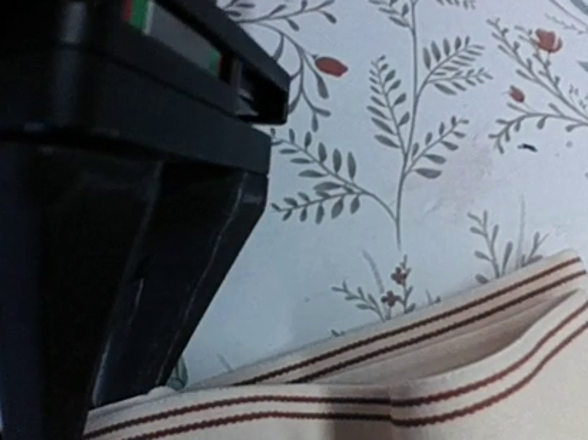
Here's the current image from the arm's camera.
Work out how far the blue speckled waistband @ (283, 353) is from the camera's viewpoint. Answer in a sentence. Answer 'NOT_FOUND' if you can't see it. NOT_FOUND
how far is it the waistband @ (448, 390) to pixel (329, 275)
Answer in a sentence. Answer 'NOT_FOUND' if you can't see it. The distance is about 1.8 in.
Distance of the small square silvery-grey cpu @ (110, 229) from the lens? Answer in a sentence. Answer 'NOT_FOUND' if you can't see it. NOT_FOUND
